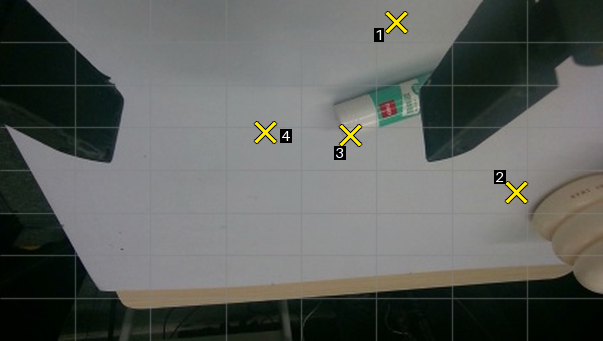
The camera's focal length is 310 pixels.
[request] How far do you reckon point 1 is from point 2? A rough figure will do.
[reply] It's about 10 in.
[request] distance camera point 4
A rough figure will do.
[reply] 9 in or so.
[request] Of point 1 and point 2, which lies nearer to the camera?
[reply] Pretty sure it's point 1.
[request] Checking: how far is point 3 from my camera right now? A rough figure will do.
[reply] About 8 in from the camera.
